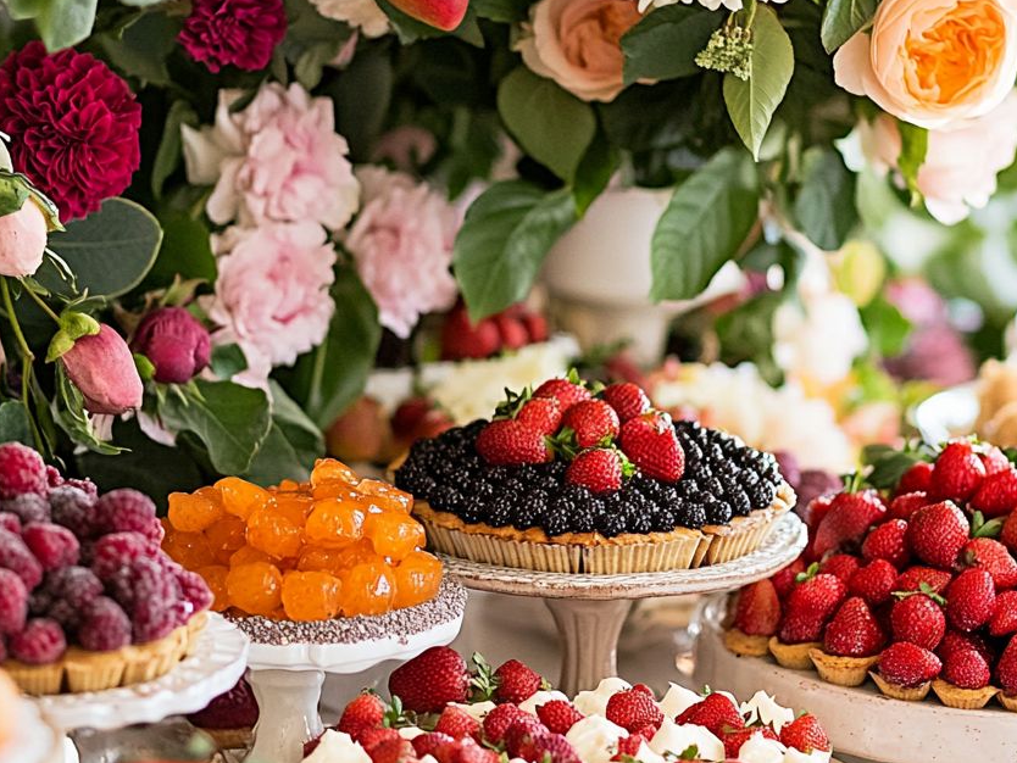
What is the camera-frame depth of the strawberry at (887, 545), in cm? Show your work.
Edges: (896, 517), (896, 568)
Physical size across the view ≈ 3.8 cm
Size in pixels = 568 - 517 = 51 px
Focal length ≈ 1750 px
Depth = focal length · physical size / size in pixels = 1750 · 3.8 / 51 = 130.4 cm
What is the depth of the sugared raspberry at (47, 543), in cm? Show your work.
Edges: (26, 545), (80, 545)
Physical size across the view ≈ 2.7 cm
Size in pixels = 80 - 26 = 54 px
Depth = focal length · physical size / size in pixels = 1750 · 2.7 / 54 = 87.5 cm
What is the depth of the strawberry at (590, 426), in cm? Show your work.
Edges: (561, 423), (619, 423)
Physical size across the view ≈ 4.2 cm
Size in pixels = 619 - 561 = 58 px
Depth = focal length · physical size / size in pixels = 1750 · 4.2 / 58 = 126.7 cm
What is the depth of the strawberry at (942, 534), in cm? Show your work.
Edges: (943, 500), (943, 569)
Physical size across the view ≈ 5.1 cm
Size in pixels = 569 - 500 = 69 px
Depth = focal length · physical size / size in pixels = 1750 · 5.1 / 69 = 129.3 cm
